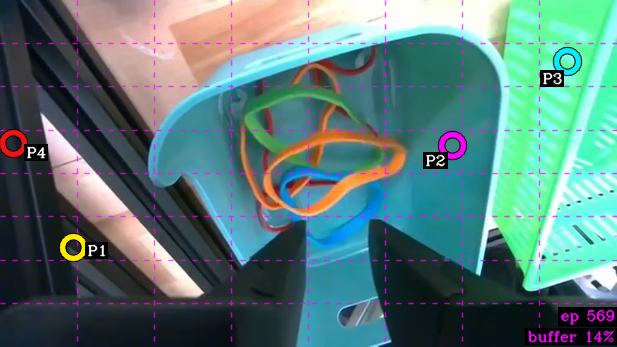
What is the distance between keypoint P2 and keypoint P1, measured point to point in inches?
6.9 inches
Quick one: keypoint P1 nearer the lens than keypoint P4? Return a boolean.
false
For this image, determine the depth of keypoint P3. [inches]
4.1 inches
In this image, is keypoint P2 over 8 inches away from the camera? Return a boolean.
false
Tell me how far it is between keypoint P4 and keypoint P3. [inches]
6.4 inches
